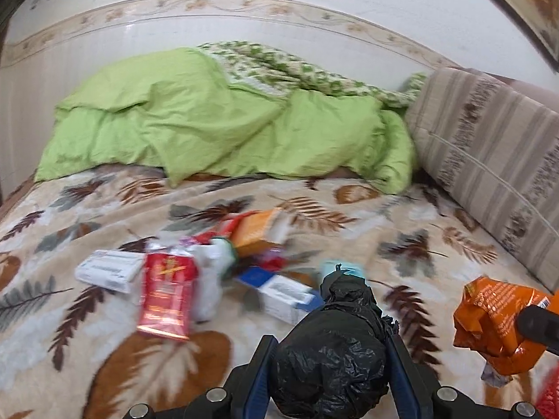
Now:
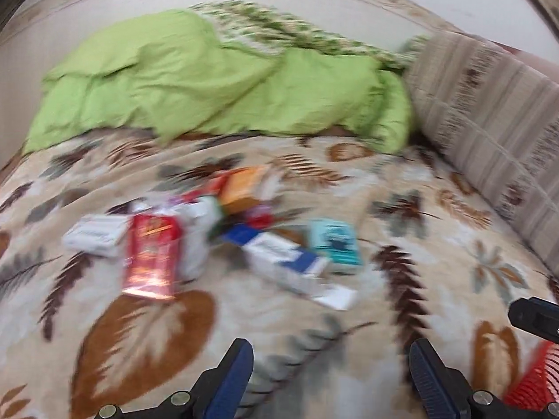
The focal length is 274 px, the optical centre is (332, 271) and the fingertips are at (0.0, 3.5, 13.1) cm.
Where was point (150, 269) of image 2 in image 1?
[164, 308]
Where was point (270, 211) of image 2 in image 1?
[282, 254]
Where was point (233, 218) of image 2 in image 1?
[246, 260]
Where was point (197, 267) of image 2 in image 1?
[211, 308]
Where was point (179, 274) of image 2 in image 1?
[193, 315]
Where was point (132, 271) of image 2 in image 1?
[146, 309]
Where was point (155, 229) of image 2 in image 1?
[169, 269]
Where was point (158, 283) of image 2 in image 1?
[172, 322]
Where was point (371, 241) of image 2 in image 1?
[382, 282]
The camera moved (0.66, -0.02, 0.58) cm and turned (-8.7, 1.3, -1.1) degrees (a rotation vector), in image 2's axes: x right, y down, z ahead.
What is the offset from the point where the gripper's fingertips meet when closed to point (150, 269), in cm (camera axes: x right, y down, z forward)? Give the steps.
In image 1: (164, 308)
Lens distortion: too large to triangulate
Depth: about 20.3 cm
Right of the camera: about -16.1 cm
Down from the camera: about -0.1 cm
From the fingertips = (right, down, depth) - fingertips = (-16.1, -0.1, 20.3) - (0.0, 3.5, 13.1) = (-16.1, -3.6, 7.2) cm
Between the fingers? no
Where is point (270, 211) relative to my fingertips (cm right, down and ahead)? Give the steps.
In image 1: (282, 254)
Lens distortion: small
Corrected for the turn = (282, 254) rotated by (8.7, -1.3, 1.1) degrees = (275, 210)
Shift in x = 275 - 270 = 5 px, too small to triangulate
Depth: about 32.8 cm
Right of the camera: about -7.7 cm
Down from the camera: about -7.4 cm
From the fingertips = (right, down, depth) - fingertips = (-7.7, -7.4, 32.8) - (0.0, 3.5, 13.1) = (-7.7, -10.9, 19.7) cm
Between the fingers? no
